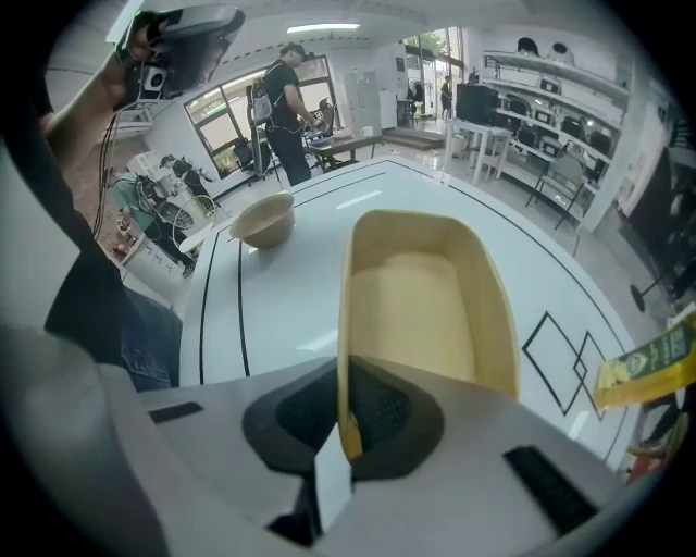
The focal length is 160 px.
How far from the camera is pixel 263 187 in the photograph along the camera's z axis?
2906 mm

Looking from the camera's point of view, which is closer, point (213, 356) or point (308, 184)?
point (213, 356)

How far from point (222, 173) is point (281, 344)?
17.349 feet

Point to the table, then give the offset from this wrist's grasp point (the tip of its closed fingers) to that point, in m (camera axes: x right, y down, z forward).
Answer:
[272,294], offset (-0.088, -0.029, 0.091)

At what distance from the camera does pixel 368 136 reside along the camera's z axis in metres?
1.294

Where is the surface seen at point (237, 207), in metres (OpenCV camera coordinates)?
(-2.042, -1.267, 2.601)

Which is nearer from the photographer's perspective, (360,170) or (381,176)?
(381,176)

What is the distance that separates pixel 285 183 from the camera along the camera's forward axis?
8.980 ft

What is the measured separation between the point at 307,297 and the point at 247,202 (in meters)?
3.287

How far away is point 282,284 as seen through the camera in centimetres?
20.4

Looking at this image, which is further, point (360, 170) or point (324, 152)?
point (324, 152)

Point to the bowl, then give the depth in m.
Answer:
(264,218), 0.277 m

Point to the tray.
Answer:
(424, 299)

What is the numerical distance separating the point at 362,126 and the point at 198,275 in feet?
16.454

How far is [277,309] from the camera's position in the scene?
183 mm

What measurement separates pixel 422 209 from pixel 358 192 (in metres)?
0.137

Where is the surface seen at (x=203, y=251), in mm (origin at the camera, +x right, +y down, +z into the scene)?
(-331, -54, 307)

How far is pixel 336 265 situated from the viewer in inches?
8.16

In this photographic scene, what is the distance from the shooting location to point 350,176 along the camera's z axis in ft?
1.213

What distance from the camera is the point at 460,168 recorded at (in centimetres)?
201.9
